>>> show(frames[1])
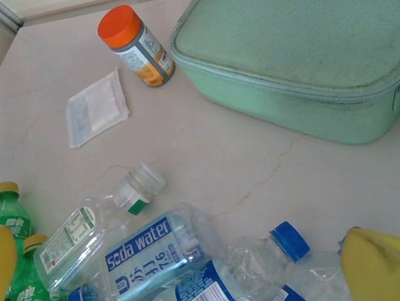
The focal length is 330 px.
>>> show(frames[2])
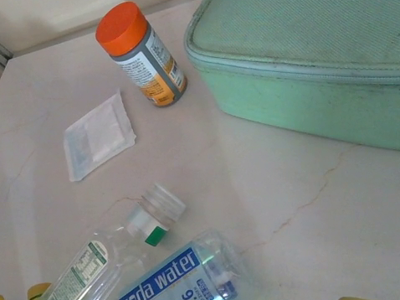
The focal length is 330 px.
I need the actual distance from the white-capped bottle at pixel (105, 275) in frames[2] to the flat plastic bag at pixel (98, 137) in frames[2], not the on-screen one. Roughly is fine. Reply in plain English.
The Euclidean distance from the white-capped bottle at pixel (105, 275) in frames[2] to the flat plastic bag at pixel (98, 137) in frames[2] measures 21 cm.
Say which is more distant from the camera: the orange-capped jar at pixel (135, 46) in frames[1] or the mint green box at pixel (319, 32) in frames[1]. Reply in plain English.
Between the orange-capped jar at pixel (135, 46) in frames[1] and the mint green box at pixel (319, 32) in frames[1], the object deeper in the scene is the orange-capped jar.
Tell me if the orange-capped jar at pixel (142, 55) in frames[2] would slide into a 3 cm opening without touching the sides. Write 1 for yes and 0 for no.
0
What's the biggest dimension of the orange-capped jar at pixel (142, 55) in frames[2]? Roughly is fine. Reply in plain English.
At its longest, the orange-capped jar at pixel (142, 55) in frames[2] measures roughly 12 cm.
